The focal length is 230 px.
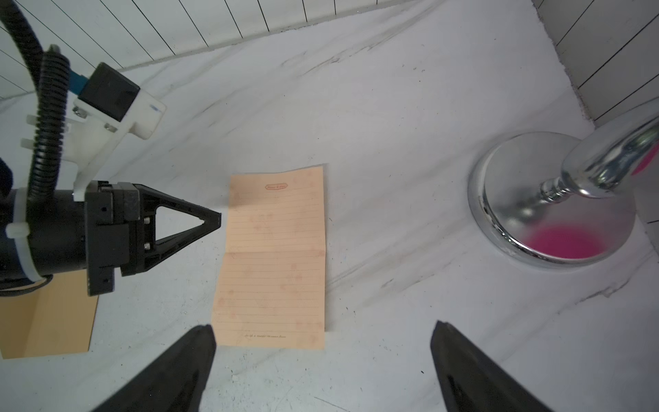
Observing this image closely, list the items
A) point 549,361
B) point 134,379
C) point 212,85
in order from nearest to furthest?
point 134,379 → point 549,361 → point 212,85

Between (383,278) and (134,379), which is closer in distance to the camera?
(134,379)

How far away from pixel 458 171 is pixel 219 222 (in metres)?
0.301

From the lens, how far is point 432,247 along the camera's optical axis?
278 millimetres

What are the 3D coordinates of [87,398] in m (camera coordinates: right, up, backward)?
(-0.296, -0.227, -0.290)

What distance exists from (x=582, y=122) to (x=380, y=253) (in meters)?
0.310

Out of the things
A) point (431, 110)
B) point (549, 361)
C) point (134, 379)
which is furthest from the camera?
point (431, 110)

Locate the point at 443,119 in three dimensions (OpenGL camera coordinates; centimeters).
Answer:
(17.5, 11.6, -33.2)

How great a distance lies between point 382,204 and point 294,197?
0.402ft

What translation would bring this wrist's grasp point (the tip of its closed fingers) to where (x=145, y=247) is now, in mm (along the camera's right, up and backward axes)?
(-148, 18, -97)

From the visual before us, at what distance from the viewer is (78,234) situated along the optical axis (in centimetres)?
16.2

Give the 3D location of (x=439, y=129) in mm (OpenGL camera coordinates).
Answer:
(167, 101, -328)

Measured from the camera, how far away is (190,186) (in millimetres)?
368

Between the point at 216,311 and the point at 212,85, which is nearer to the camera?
the point at 216,311

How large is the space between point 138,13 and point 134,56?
9.4 cm

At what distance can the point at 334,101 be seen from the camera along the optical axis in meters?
0.375

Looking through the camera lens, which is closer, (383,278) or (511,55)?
(383,278)

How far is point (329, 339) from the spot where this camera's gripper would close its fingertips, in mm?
194

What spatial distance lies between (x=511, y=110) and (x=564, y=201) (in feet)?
0.457

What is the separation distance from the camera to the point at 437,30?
0.387 m

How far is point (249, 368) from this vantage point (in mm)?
270

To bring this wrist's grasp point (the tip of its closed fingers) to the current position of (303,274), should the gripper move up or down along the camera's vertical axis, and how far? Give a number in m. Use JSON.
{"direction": "down", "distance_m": 0.031}

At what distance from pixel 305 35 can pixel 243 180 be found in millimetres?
293

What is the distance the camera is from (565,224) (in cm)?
24.2

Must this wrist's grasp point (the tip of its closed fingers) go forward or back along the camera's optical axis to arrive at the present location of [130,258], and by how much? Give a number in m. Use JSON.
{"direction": "forward", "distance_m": 0.081}

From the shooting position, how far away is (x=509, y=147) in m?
0.281

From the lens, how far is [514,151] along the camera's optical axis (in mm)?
278
